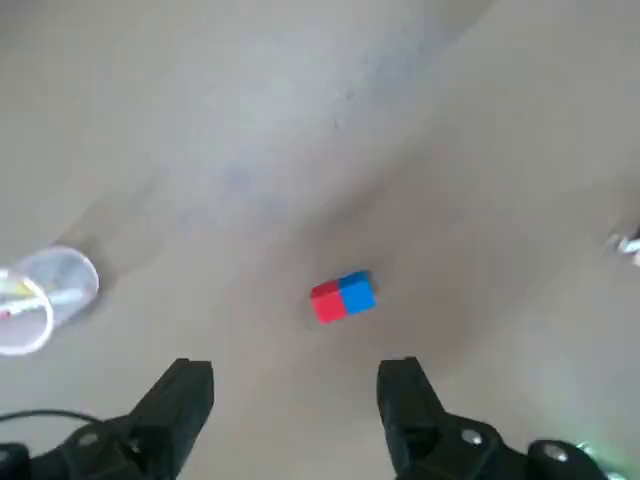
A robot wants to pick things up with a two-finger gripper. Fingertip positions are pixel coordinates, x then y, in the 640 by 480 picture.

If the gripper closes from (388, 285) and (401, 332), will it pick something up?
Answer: No

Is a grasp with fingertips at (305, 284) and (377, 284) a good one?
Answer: Yes

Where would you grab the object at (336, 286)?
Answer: [[311, 304], [372, 281]]

